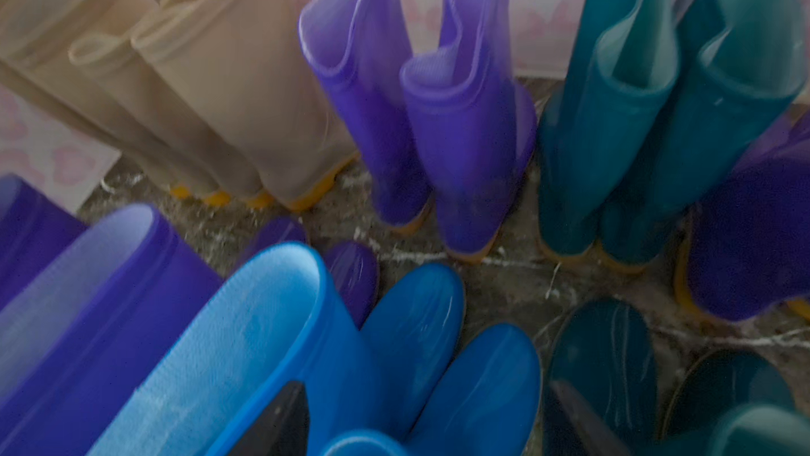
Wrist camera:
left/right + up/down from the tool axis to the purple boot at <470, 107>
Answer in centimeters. 2.5 centimeters right, 2.6 centimeters up.
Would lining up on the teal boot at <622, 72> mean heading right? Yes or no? Yes.
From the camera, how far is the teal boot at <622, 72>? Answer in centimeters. About 20.4 centimeters.
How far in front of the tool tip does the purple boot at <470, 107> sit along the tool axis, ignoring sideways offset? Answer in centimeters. About 14.9 centimeters.
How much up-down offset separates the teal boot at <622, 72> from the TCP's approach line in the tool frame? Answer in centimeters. 4.6 centimeters up.
